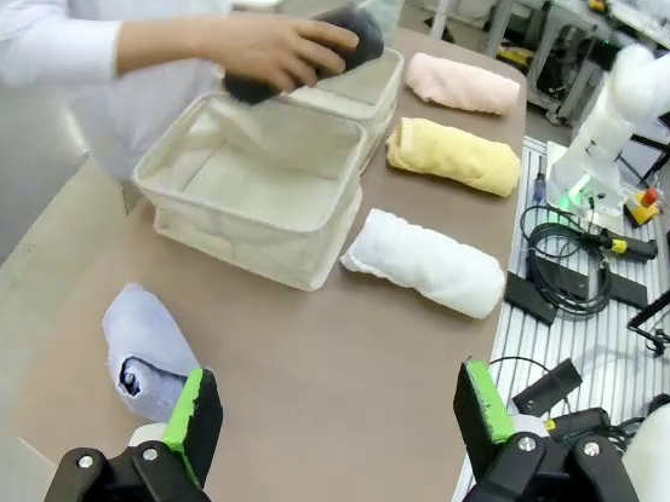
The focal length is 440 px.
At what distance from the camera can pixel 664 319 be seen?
80.6 cm

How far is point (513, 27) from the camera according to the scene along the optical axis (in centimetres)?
241.4

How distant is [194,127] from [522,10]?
2.634m

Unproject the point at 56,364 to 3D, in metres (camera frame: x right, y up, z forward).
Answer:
(-0.384, -0.156, 0.507)

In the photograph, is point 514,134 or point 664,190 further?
point 664,190

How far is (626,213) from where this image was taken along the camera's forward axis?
95.6cm

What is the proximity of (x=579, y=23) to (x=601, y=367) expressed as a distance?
67.51 inches

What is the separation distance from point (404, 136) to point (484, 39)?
2.805 m

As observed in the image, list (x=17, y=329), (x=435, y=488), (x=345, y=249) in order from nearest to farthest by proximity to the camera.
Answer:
(x=435, y=488) → (x=345, y=249) → (x=17, y=329)

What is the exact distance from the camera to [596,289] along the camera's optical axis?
32.62 inches

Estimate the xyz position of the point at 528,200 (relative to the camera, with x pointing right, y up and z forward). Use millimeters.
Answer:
(449, 119, 949)

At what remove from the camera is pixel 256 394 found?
0.526 meters

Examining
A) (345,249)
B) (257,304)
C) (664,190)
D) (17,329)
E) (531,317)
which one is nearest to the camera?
(257,304)

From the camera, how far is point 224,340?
0.560 metres

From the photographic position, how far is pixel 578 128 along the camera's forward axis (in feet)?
7.435

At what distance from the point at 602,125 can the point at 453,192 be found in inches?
16.44

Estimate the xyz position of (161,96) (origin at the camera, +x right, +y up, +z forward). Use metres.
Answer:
(-0.302, 0.273, 0.696)

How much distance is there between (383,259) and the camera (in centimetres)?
57.6

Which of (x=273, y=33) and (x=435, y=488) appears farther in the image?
(x=435, y=488)

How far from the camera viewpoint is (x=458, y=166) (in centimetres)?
70.5

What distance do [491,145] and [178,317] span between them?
0.569m

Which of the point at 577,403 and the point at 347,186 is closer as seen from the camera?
the point at 347,186

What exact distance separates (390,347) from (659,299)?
0.523 m
